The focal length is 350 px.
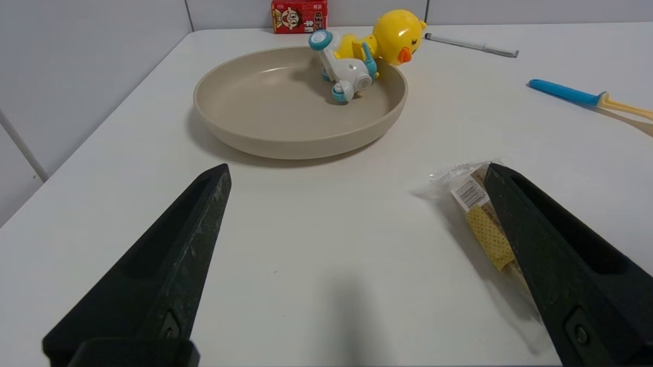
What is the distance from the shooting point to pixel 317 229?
0.814 ft

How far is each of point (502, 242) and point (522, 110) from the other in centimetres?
22.3

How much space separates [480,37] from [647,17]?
1.045 ft

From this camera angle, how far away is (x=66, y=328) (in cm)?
6.3

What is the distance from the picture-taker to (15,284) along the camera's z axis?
225mm

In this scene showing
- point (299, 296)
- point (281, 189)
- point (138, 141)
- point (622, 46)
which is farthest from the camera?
point (622, 46)

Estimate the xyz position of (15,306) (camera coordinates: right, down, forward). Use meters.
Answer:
(-0.191, 0.076, 0.214)

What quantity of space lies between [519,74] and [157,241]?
1.546ft

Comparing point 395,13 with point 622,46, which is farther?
point 622,46

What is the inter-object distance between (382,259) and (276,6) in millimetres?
470

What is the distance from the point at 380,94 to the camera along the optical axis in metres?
0.379

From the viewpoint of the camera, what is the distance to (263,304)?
208 millimetres

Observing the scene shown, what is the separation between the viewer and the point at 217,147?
328 mm

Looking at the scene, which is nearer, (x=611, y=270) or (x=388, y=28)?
(x=611, y=270)

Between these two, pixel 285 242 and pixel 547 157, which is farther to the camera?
pixel 547 157

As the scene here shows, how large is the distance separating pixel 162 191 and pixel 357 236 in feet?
0.545

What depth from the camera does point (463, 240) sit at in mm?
236

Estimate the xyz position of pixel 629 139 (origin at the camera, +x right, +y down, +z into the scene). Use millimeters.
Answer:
(282, -41, 322)

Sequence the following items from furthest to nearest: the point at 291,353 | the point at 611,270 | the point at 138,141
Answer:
the point at 138,141 → the point at 291,353 → the point at 611,270

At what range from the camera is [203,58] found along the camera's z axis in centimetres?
49.7

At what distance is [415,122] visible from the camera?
1.144ft

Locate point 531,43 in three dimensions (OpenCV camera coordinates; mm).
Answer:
(309, -211, 517)

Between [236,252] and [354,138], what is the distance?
130 mm
